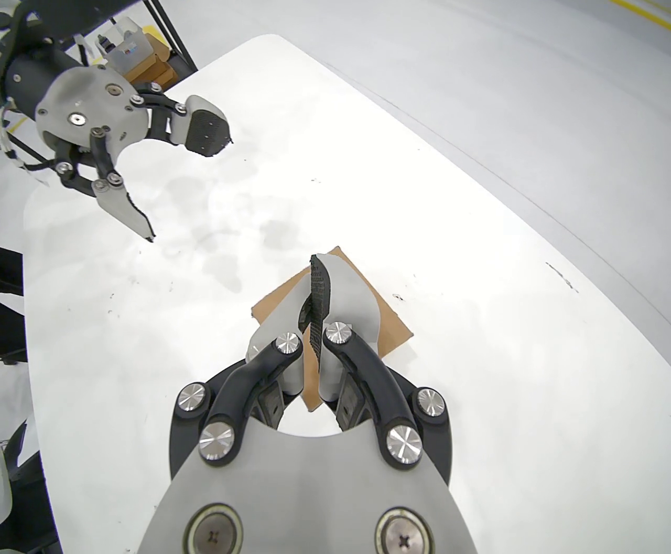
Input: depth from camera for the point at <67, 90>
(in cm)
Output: approx. 16.5 cm
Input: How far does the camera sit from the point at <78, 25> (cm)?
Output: approx. 11.7 cm
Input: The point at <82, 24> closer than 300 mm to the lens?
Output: yes
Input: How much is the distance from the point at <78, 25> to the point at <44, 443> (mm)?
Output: approx. 413 mm
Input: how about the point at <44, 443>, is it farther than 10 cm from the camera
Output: yes
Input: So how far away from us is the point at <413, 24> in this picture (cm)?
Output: approx. 146.3 cm
